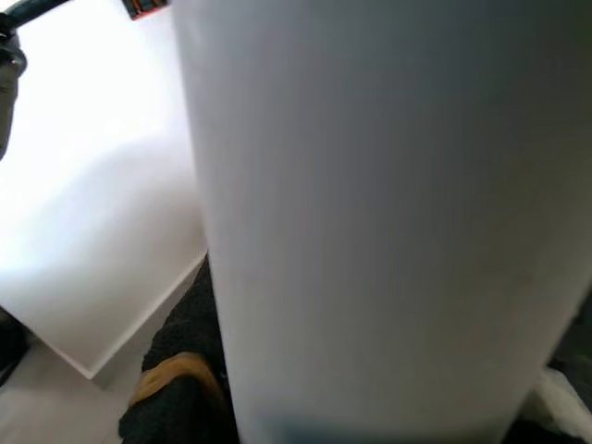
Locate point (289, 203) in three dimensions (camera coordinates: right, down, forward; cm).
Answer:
(-0.1, -0.2, 4.3)

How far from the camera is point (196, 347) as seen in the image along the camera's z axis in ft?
0.219

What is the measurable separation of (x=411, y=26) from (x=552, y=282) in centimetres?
3.7

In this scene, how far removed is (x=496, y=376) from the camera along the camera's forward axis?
0.058 meters

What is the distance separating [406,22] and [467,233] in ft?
0.075

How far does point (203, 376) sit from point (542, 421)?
2.29 inches

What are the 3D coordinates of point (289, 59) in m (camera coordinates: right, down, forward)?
(-0.001, -0.016, 0.037)

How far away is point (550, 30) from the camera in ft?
0.112

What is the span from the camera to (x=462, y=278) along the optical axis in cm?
4.6

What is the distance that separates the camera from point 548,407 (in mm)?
64

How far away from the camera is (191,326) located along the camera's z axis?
0.070 metres

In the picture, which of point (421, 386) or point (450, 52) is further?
point (421, 386)

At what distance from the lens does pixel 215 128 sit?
0.044 metres

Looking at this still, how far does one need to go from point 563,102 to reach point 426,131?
0.014 m

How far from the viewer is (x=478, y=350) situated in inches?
2.11

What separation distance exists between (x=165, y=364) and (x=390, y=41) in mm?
60

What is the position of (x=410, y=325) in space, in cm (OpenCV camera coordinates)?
(1.5, 1.4, 5.0)

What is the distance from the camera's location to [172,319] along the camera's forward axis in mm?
73
